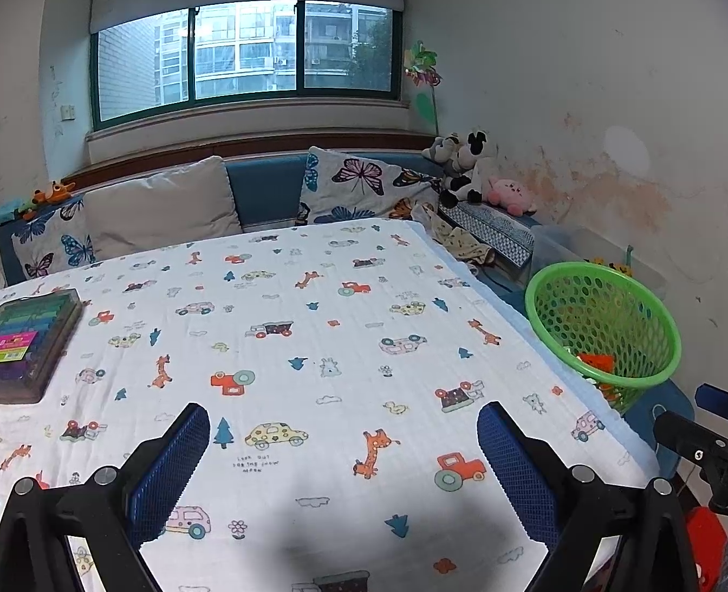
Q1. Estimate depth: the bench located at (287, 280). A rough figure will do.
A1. approximately 473 mm

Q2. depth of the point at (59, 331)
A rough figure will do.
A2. approximately 309 mm

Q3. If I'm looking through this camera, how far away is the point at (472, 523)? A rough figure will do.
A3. approximately 191 mm

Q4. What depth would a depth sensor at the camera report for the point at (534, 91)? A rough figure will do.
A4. approximately 1052 mm

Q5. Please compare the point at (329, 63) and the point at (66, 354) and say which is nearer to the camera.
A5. the point at (66, 354)

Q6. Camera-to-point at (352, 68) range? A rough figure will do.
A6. approximately 1849 mm

